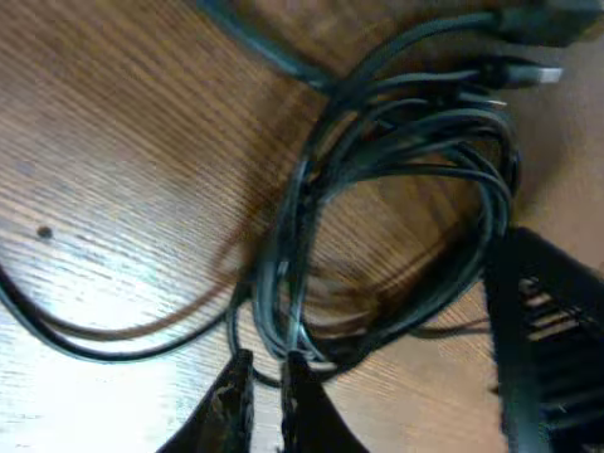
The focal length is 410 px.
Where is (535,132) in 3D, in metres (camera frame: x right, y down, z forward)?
(0.093, -0.037, 0.168)

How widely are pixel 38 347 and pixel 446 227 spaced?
0.488 feet

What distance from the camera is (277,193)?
11.8cm

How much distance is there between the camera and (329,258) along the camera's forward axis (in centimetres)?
14.5

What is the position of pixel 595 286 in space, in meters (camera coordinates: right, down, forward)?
(0.082, 0.017, 0.118)

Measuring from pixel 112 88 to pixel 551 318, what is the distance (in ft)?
0.428

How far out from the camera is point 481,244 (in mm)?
172

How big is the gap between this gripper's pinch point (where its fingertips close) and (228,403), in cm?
2.9

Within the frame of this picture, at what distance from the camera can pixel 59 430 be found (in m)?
0.124

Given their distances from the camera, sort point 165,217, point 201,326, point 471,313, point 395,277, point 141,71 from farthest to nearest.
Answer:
point 471,313
point 395,277
point 201,326
point 165,217
point 141,71

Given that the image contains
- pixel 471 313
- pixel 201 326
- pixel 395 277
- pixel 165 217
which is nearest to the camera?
pixel 165 217

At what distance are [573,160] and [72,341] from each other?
217mm

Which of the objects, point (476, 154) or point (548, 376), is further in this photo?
point (476, 154)

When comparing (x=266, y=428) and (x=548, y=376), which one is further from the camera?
(x=266, y=428)

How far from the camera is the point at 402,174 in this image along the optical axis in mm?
133

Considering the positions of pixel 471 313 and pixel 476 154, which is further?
pixel 471 313

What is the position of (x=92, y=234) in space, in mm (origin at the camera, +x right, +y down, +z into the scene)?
(-51, 2, 96)

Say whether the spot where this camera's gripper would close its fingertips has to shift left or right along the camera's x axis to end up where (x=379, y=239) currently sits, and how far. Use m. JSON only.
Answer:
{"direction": "right", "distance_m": 0.035}

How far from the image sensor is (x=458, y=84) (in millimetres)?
123

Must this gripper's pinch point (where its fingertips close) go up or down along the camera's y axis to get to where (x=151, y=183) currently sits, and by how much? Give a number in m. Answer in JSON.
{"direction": "up", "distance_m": 0.044}

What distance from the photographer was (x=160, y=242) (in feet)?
0.349

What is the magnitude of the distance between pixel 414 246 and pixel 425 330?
2.67 inches

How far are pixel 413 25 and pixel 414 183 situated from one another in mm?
53

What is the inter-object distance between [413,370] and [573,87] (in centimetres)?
15.9

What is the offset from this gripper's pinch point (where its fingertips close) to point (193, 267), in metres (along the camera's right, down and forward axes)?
(-0.025, -0.022, 0.022)

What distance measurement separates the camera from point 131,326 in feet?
0.383

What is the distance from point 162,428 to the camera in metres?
0.149
